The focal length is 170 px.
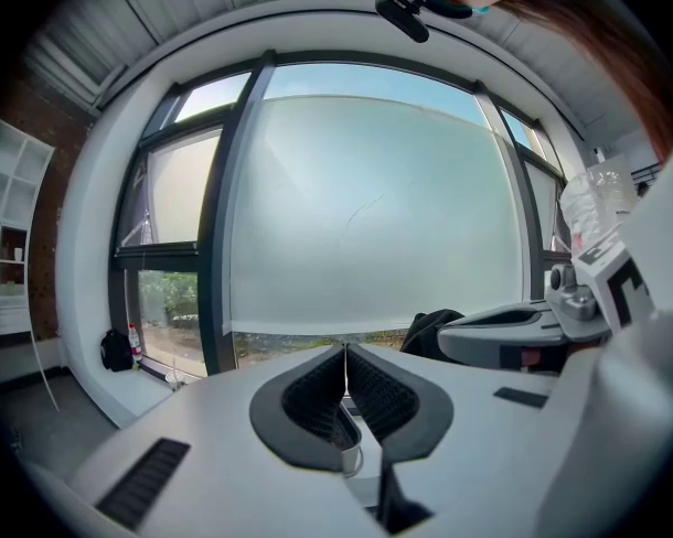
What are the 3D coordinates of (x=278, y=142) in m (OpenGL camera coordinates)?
(-0.284, 0.606, -0.661)

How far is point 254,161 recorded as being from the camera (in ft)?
2.163

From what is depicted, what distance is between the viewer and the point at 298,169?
66.0 cm

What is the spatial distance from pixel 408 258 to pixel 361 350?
639mm

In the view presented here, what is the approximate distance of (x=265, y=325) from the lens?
646 mm

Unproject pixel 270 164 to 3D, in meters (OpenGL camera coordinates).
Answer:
(-0.304, 0.476, -0.660)

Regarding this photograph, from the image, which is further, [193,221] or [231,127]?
[193,221]

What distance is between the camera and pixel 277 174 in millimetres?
659

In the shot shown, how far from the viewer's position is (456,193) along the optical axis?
67.0 centimetres

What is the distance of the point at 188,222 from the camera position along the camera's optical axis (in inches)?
27.30

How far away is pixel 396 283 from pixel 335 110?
36.43 inches

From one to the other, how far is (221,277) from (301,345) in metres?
0.428

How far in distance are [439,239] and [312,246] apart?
557 millimetres

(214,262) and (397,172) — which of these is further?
(397,172)

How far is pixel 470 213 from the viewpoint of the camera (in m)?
0.671

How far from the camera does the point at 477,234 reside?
67.1cm

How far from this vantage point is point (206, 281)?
0.536 meters

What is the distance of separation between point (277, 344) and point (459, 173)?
121.2 centimetres

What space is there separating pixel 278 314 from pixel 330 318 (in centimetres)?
21.0

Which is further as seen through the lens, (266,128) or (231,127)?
(266,128)

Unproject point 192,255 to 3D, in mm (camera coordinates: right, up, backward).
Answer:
(-596, 52, -568)
